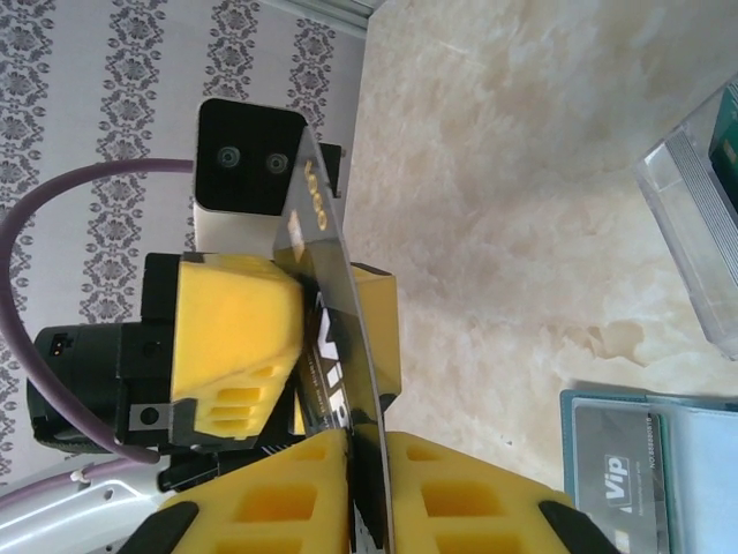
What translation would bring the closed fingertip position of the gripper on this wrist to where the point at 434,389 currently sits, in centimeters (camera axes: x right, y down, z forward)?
(6.7, 7.7, 38.0)

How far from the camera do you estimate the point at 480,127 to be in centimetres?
44.6

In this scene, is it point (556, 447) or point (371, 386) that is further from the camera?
point (556, 447)

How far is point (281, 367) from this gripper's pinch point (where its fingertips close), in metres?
0.028

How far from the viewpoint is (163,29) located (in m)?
0.675

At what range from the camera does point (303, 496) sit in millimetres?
70

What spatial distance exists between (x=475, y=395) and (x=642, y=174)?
9.12 inches

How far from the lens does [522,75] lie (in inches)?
15.60

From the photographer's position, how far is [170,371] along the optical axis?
0.160 metres

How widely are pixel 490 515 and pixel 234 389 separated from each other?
0.069 m

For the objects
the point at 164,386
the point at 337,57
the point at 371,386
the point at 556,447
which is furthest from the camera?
the point at 337,57

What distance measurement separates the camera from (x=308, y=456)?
7.9 centimetres

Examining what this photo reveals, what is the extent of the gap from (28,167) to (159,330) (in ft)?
2.081

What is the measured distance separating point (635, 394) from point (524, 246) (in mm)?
144

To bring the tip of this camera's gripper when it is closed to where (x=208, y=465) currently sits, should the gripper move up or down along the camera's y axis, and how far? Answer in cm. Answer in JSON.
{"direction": "down", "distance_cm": 7.0}

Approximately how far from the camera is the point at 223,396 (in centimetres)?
11.2

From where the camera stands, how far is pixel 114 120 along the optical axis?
66.0cm

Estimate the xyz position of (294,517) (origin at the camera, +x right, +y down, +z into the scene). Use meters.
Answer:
(-0.012, 0.037, 0.070)

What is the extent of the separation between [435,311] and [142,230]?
1.565 ft

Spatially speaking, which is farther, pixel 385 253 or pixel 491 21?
pixel 385 253

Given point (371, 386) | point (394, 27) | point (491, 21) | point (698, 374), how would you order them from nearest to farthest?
1. point (371, 386)
2. point (698, 374)
3. point (491, 21)
4. point (394, 27)

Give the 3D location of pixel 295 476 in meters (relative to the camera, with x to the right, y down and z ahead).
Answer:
(-0.012, 0.031, 0.071)

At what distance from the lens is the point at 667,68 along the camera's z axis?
0.279 meters

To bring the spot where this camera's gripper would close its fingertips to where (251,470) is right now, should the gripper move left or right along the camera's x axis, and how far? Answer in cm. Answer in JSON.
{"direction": "left", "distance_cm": 2.0}

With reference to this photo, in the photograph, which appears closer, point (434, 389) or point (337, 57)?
point (434, 389)

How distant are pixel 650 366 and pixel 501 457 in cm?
15.4

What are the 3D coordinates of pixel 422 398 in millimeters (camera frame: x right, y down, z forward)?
(58, 126, 490)
